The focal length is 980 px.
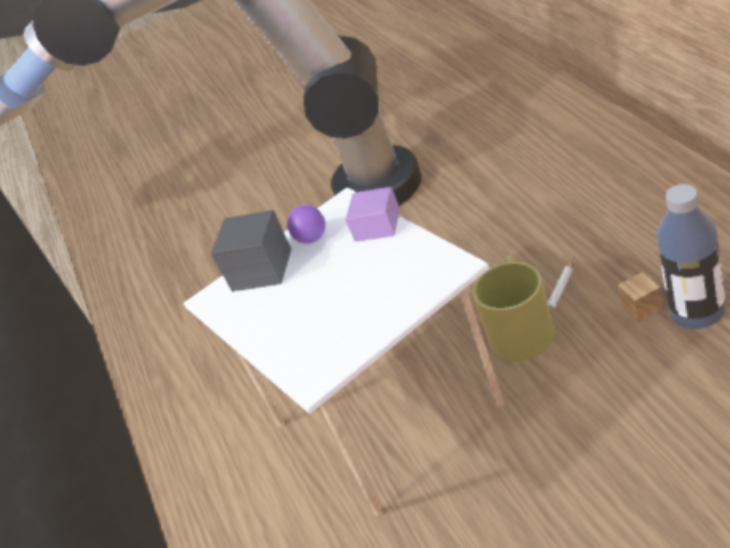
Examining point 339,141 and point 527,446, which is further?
point 339,141

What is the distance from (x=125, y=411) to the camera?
1.22 metres

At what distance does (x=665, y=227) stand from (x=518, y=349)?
20.9cm

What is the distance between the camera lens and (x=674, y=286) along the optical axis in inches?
39.57

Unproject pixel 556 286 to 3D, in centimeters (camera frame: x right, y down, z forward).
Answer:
(22.3, 1.5, 113.2)

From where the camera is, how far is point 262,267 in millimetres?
969

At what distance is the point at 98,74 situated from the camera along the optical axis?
2.02 meters

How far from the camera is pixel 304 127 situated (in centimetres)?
161.2

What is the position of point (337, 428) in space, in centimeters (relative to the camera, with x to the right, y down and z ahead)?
(-2.4, 14.0, 90.3)

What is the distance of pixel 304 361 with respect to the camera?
889 mm

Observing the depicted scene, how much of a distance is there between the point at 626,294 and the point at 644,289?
20 millimetres

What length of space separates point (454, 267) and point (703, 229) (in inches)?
10.21

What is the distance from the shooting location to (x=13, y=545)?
41.34 inches

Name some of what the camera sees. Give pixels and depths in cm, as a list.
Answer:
- mug (518,323): 104.2 cm
- block (372,214): 96.9 cm
- bottle (690,261): 97.0 cm
- ball (305,224): 99.2 cm

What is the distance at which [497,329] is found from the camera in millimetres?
1056

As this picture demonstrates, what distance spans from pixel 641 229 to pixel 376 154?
1.231 ft
